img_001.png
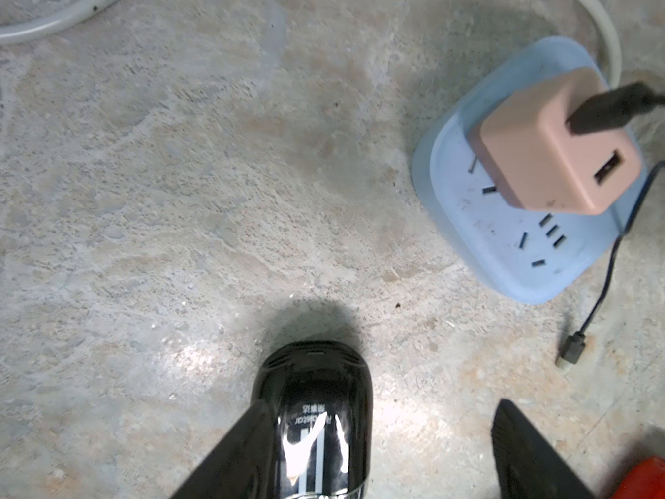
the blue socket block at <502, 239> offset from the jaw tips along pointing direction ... 6.9 cm
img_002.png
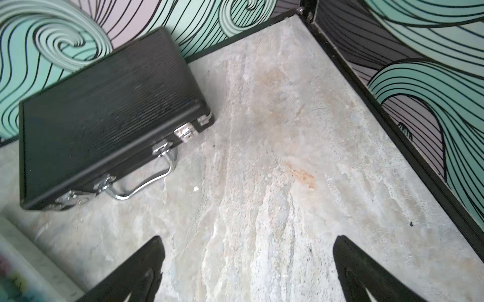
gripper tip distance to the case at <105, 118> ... 30.5 cm
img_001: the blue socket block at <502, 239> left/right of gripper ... right
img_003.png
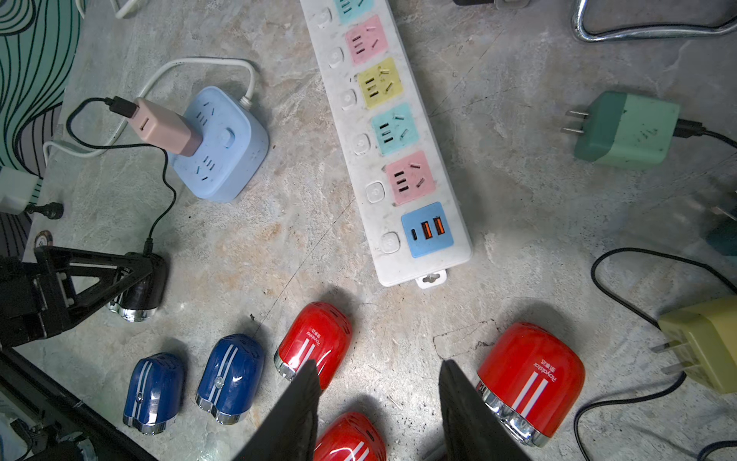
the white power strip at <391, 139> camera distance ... 21.9 cm
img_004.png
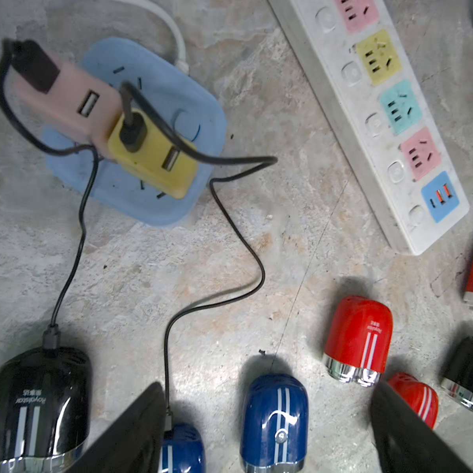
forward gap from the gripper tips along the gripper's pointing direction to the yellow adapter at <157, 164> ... 7.6 cm
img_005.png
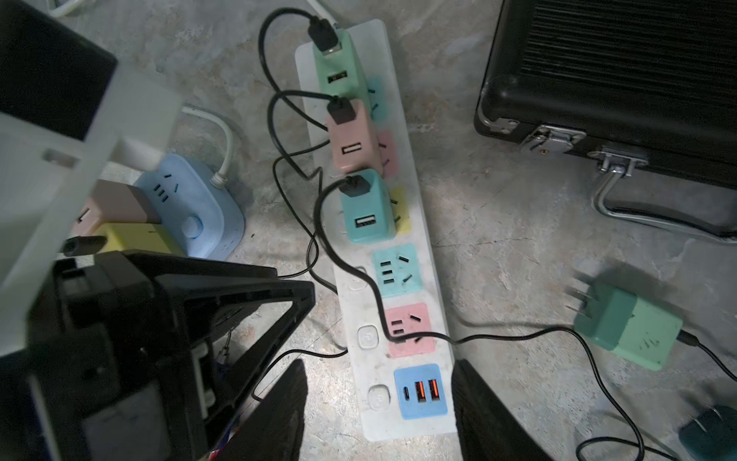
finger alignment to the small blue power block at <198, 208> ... 15.4 cm left / 0.2 cm up
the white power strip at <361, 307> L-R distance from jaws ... 1.2 cm left
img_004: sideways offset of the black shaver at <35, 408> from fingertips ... 14.3 cm left
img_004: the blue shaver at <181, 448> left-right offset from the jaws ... 6.4 cm left
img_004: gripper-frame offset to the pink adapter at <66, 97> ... 9.4 cm left / 8.9 cm up / 7.7 cm forward
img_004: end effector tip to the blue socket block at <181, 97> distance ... 17.8 cm
